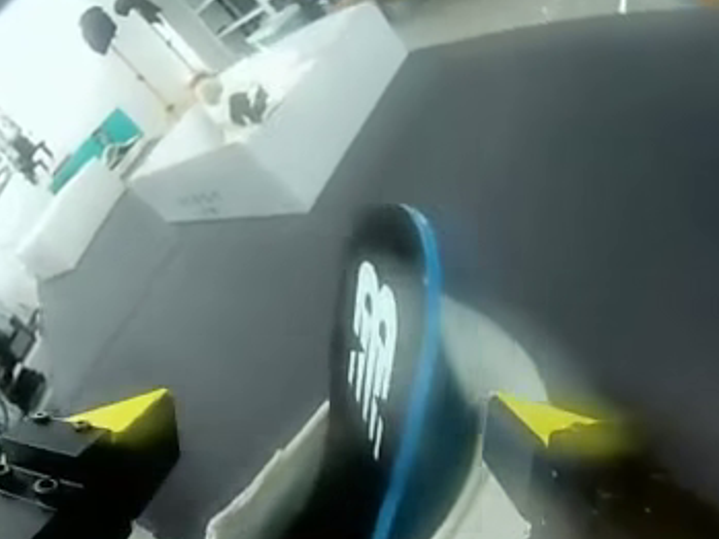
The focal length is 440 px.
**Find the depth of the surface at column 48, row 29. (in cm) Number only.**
310.6

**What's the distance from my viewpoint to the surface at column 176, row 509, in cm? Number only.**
28.7

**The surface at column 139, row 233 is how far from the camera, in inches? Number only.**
29.7

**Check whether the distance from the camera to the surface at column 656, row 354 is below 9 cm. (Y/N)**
N

